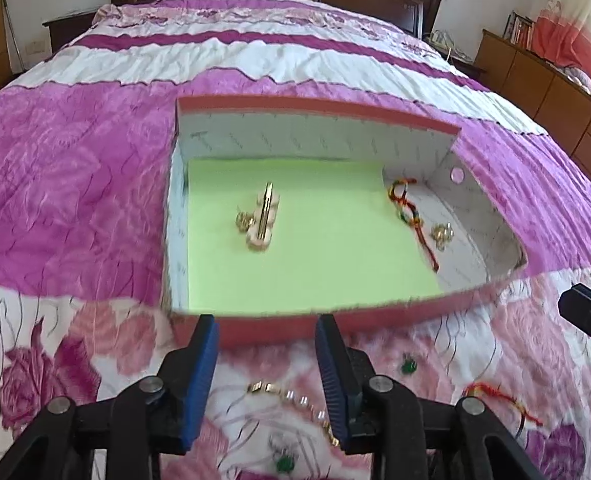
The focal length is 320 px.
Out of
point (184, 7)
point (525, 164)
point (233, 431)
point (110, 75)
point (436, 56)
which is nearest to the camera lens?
point (233, 431)

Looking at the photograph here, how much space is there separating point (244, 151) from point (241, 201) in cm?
4.4

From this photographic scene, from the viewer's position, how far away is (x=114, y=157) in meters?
0.26

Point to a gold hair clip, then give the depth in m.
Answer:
(264, 221), 0.243 m

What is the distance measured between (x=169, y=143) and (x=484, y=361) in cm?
34.6

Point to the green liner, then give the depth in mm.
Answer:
[320,259], 239 mm

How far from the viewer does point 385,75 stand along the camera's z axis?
0.64 meters

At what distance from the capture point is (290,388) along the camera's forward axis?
169 mm

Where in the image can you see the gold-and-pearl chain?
(295, 400)

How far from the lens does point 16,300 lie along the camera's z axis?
152mm

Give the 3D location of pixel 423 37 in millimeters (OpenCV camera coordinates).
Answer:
(873, -1321, 1632)

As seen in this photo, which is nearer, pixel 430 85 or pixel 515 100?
pixel 430 85

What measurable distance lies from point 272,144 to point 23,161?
0.885ft

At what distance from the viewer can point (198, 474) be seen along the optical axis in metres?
0.12

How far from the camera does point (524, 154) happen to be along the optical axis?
0.52 metres

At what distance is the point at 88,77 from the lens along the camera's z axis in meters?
0.42

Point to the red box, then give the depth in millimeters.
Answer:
(372, 318), 178 millimeters

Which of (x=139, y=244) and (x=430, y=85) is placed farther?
(x=430, y=85)

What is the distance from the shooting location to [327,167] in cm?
29.4

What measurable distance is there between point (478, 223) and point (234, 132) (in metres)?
0.25

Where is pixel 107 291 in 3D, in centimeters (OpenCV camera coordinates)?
(-12.2, 3.3, 17.6)
